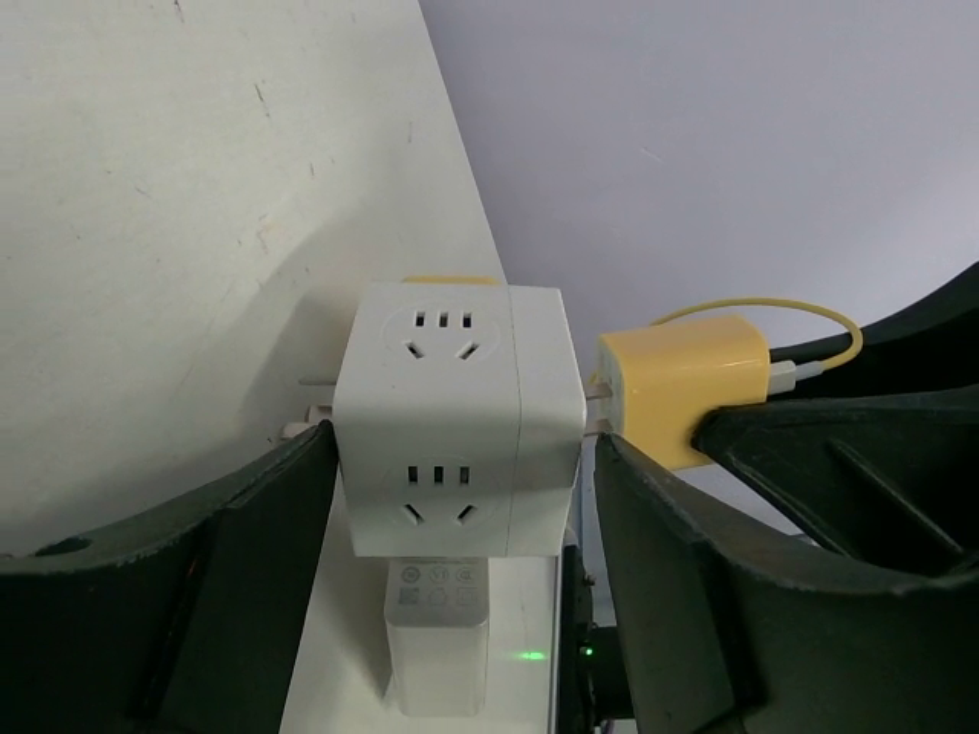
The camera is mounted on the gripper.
[request] Two claims: the yellow plug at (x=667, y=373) is to the left of the white socket block at (x=461, y=396), or the yellow plug is to the right of the white socket block at (x=461, y=396), from the camera's view. Which direction appears in the true claim: left or right?
[reply] right
[request] With the camera turned upside down around its lens axis, which side of the white socket block at (x=461, y=396) would the yellow plug be on, right or left?
[reply] left
